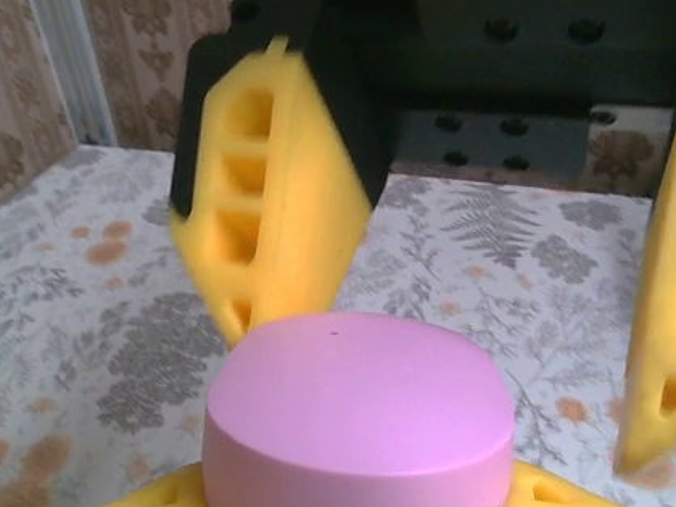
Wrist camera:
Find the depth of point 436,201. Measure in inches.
26.3
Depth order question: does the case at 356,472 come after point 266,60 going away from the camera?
No
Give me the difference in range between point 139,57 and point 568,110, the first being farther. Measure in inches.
26.2
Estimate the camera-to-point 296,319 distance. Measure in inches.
3.7
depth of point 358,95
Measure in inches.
5.9
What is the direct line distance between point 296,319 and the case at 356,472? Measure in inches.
1.4
